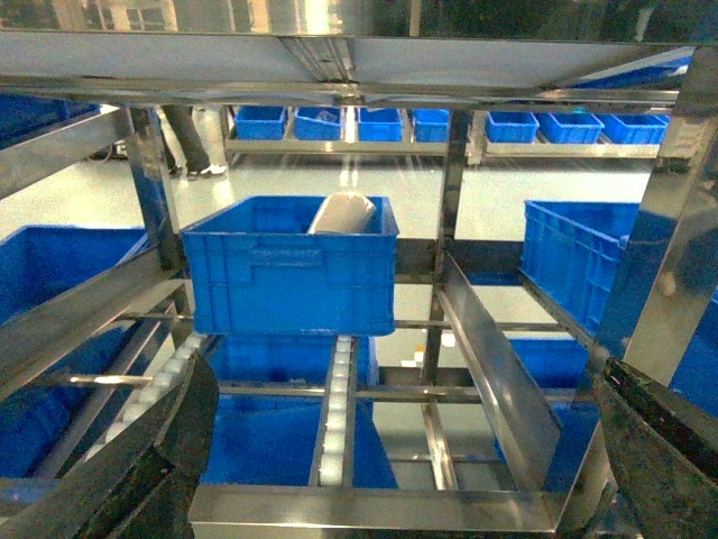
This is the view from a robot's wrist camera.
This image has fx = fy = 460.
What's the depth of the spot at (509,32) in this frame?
19.6cm
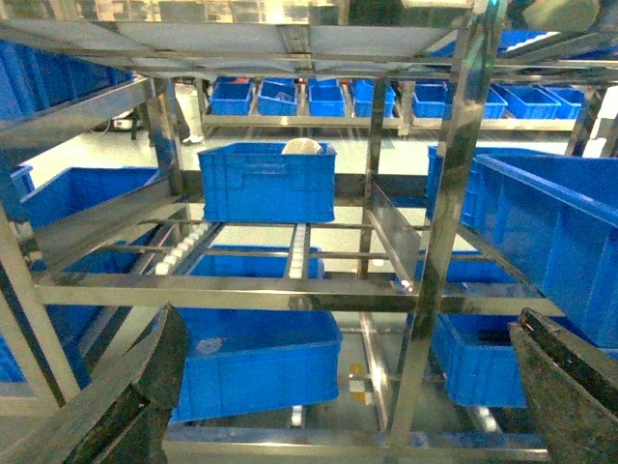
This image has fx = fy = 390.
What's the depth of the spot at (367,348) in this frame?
123.6cm
